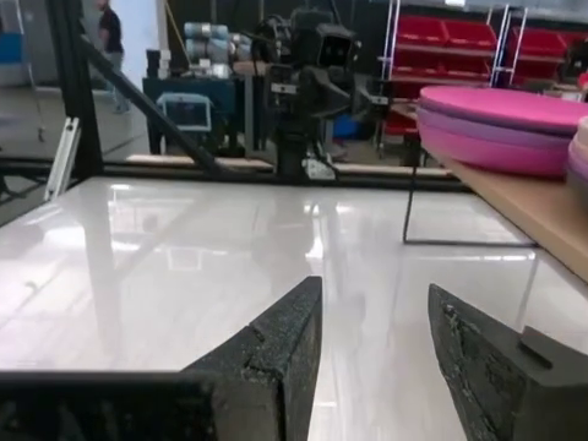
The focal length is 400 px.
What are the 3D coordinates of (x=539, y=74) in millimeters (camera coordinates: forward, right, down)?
(3783, 2486, -1485)

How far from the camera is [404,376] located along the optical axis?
31.0 centimetres

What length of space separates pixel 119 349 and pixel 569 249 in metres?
0.33

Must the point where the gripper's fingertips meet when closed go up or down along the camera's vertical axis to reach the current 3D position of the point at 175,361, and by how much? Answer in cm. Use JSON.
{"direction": "down", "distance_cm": 9.3}

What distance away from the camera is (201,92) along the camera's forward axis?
2.68 meters

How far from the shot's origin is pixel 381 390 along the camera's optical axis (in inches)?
11.69

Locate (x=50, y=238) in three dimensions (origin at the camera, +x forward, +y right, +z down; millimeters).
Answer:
(514, -297, 22)

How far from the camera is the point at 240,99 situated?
109.43 inches

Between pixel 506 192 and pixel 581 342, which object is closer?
pixel 506 192

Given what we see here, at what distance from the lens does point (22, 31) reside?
4322 millimetres

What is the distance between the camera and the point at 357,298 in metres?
0.41

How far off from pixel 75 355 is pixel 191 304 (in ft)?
0.34

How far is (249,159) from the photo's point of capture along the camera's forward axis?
852 millimetres

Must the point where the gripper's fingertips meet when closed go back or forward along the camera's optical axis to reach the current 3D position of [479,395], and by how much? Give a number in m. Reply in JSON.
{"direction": "back", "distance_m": 0.036}

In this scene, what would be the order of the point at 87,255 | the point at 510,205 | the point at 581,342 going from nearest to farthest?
the point at 510,205
the point at 581,342
the point at 87,255

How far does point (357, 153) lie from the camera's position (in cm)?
372.3

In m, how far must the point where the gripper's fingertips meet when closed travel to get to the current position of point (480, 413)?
0.04

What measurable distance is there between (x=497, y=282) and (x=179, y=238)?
396 millimetres

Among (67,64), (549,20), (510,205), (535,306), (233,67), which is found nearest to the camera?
(510,205)

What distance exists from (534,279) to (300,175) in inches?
16.73

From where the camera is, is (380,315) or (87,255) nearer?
(380,315)

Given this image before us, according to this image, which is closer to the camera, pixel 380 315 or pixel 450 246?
pixel 380 315

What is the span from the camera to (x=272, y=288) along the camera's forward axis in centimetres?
42.2

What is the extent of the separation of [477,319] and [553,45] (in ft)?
15.48

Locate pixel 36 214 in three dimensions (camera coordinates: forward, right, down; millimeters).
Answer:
(579, -354, -7)

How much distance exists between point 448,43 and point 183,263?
159.60 inches

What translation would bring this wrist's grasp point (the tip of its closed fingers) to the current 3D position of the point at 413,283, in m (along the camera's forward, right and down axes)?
(0.329, 0.114, 0.052)
